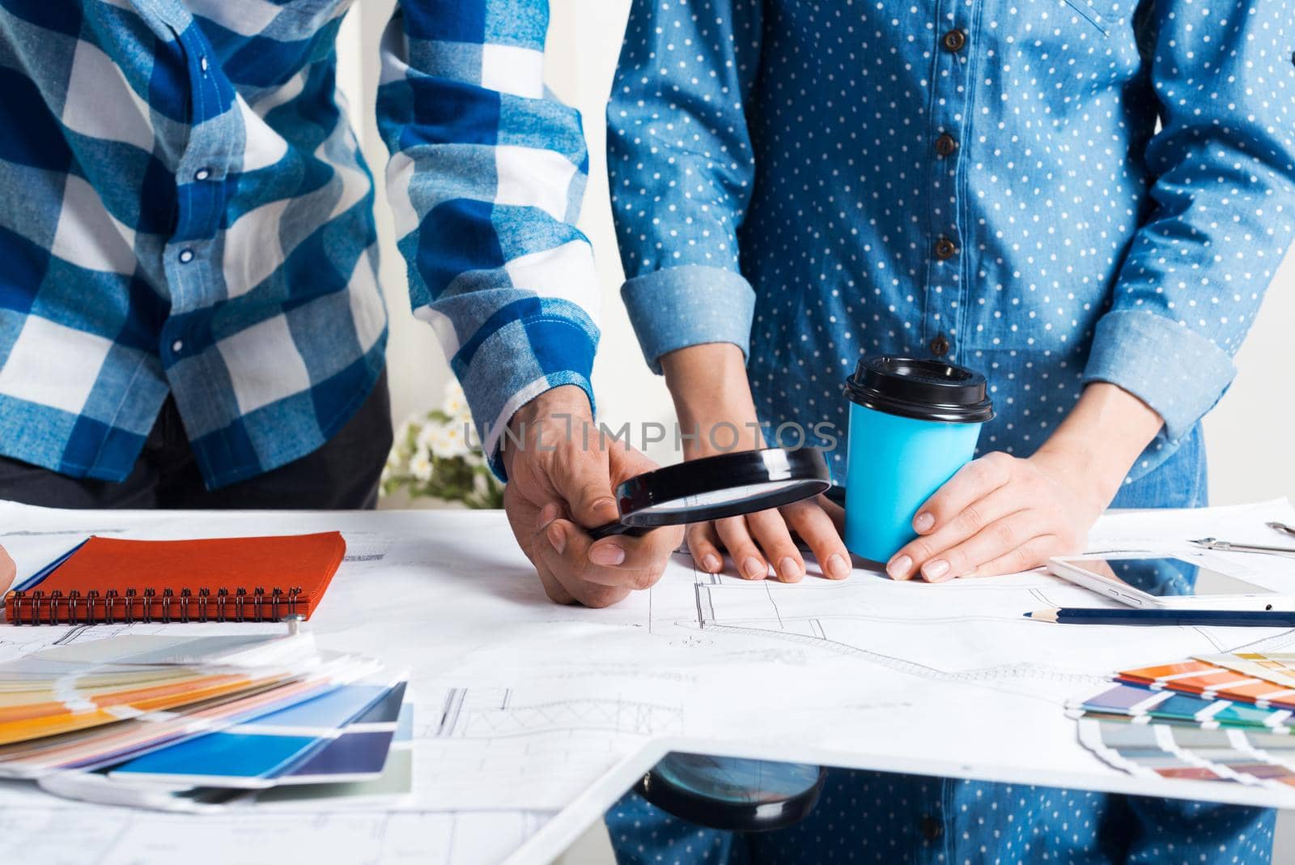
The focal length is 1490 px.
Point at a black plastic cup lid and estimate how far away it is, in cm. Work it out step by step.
Pixel: (921, 390)
Edges: (847, 378), (992, 404)
Span in pixels = √((992 − 847)² + (404 − 378)²) = 147 px
Real span ≈ 8.8 cm
Distance = focal length × real span ÷ span in pixels = 1490 × 8.8 ÷ 147 = 89.2 cm
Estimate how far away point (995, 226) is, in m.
1.069
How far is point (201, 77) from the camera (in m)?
0.979
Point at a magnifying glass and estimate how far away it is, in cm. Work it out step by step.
Pixel: (716, 490)
Edges: (589, 534), (825, 464)
Span in pixels = √((825 − 589)² + (534 − 464)²) = 246 px
Real span ≈ 12.5 cm
Distance = focal length × real span ÷ span in pixels = 1490 × 12.5 ÷ 246 = 75.7 cm
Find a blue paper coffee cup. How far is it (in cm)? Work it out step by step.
Pixel: (906, 443)
Edges: (859, 555), (936, 360)
Span in pixels = √((936 − 859)² + (555 − 360)²) = 210 px
Real span ≈ 12.8 cm
Distance = focal length × real span ÷ span in pixels = 1490 × 12.8 ÷ 210 = 90.8 cm
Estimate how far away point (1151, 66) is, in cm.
108.3
